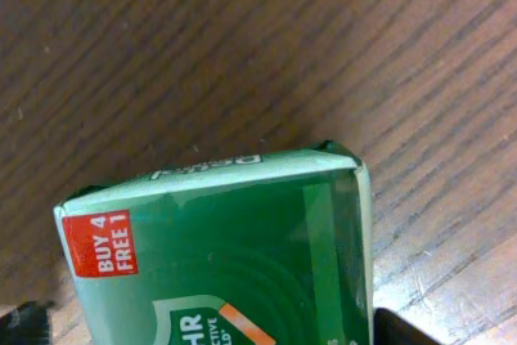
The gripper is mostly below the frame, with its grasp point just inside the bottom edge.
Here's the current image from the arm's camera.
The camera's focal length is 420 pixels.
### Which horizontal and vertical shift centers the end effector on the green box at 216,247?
Right 0.3cm, up 3.3cm.

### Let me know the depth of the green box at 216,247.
Approximately 7.0cm.

